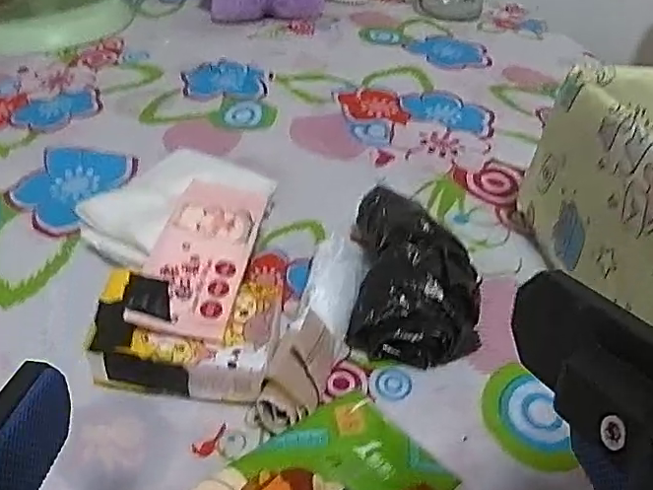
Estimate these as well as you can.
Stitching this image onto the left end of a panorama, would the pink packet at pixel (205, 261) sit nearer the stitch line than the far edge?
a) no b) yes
a
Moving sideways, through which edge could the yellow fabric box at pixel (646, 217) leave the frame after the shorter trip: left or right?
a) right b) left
a
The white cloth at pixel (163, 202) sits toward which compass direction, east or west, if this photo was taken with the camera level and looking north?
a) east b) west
b
